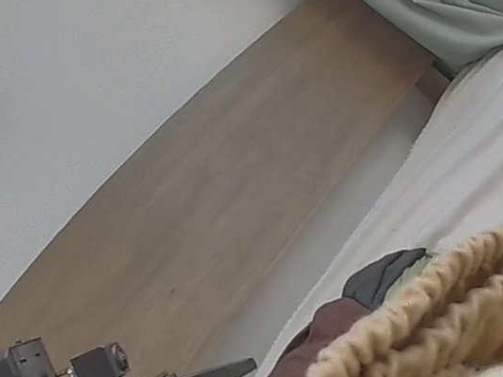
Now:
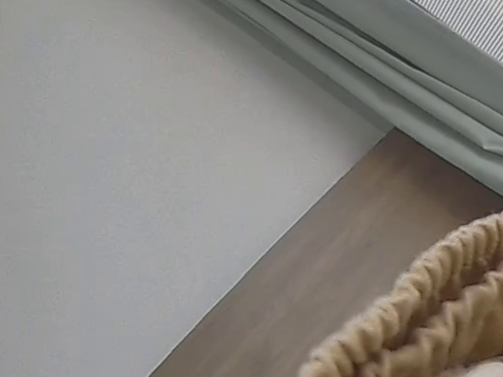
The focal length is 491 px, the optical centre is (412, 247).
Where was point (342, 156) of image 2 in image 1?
[281, 0]
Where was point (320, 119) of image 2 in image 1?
out of view
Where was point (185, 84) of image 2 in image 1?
out of view
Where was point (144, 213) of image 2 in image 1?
[91, 44]
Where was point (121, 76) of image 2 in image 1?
out of view
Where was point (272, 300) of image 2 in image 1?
[213, 124]
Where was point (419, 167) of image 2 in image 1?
[351, 18]
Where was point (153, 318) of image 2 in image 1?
[100, 140]
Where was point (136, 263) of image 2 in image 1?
[83, 90]
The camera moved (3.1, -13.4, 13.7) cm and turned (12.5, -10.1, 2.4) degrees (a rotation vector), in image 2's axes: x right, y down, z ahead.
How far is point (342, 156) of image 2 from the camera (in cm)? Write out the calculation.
Match in image 1: (281, 0)
Lens distortion: too large to triangulate
Depth by eye ≈ 128.2 cm
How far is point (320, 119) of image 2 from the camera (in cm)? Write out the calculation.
Match in image 1: out of view, so can't triangulate
Depth by eye ≈ 130.9 cm
